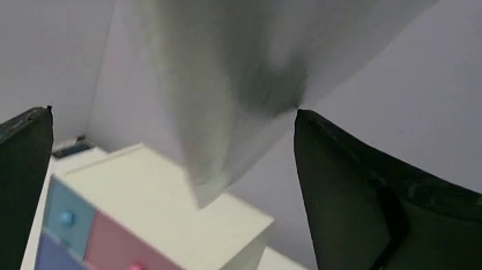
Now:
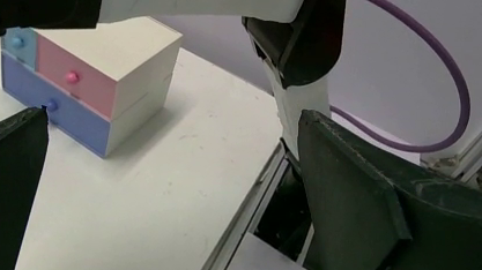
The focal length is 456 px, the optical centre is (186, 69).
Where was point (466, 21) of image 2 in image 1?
out of view
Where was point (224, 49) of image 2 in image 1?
[304, 242]
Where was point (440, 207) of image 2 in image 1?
on the gripper
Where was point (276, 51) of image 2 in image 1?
moved
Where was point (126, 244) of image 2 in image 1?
out of view
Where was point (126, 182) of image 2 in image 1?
out of view
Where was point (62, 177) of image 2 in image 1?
out of view
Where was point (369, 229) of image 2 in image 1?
on the gripper
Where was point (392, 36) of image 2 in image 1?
out of view
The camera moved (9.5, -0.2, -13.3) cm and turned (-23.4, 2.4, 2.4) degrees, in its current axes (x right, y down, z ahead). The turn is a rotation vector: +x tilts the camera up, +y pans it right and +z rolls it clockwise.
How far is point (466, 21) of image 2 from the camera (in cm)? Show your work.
Match in image 1: out of view, so can't triangulate
Depth ≈ 75.5 cm
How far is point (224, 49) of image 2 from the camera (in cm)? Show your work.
Match in image 1: (304, 242)
Lens distortion: small
With the camera's turn undone = (304, 242) rotated by (23.4, -2.4, -2.4) degrees = (280, 43)
Shift in x = 280 - 224 = 56 px
Pixels from centre = 280 - 186 = 94 px
Depth = (focal length * move right - pixels from centre * move ahead) / shift = (456 * 9.5 - 94 * (-13.3)) / 56 = (4332 - (-1250.2)) / 56 = 5582.2 / 56 = 99.7 cm
